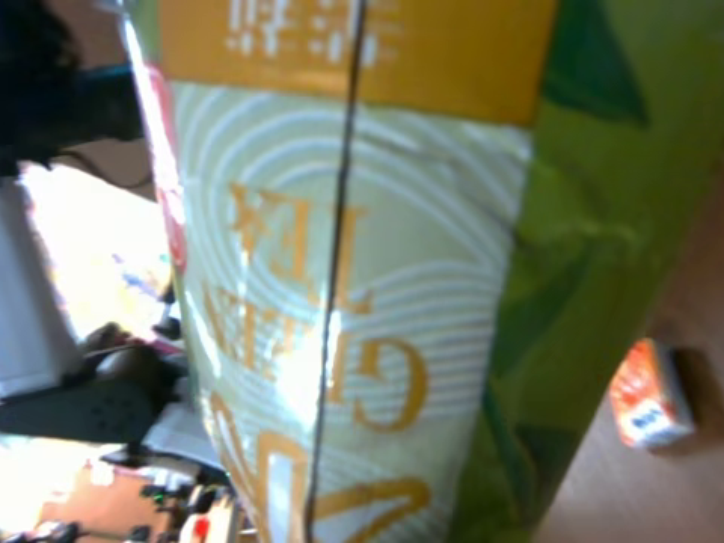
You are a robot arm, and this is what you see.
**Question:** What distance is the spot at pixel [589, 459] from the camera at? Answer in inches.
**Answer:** Maybe 16.9 in.

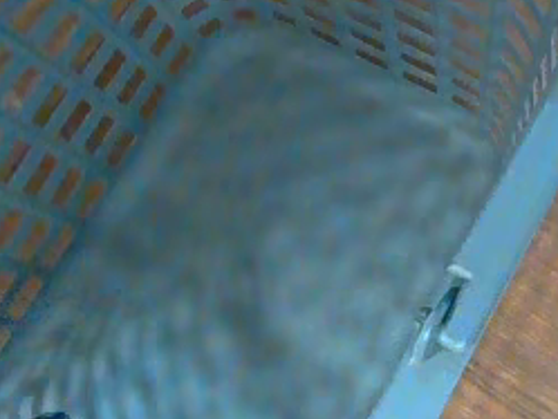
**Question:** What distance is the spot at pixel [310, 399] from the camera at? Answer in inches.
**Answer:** Maybe 17.8 in.

